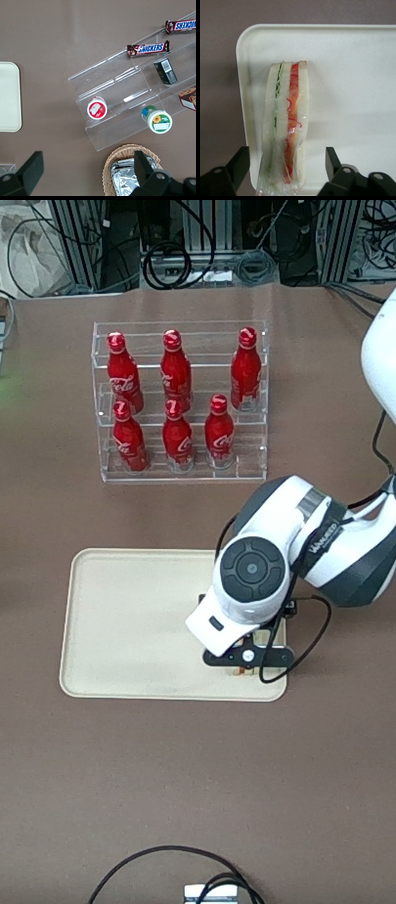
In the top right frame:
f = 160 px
> Give me the fingertip distance to the cream tray seen at <365, 81>.
a. 20.7 centimetres
b. 31.1 centimetres
c. 13.8 centimetres
c. 13.8 centimetres
> where's the sandwich seen at <287, 114> from the tool tip, lateral vertical and depth
a. left by 0.1 centimetres, then down by 3.7 centimetres, then forward by 0.6 centimetres
b. left by 0.1 centimetres, then up by 3.7 centimetres, then forward by 0.6 centimetres
b. left by 0.1 centimetres, then up by 3.7 centimetres, then forward by 0.6 centimetres
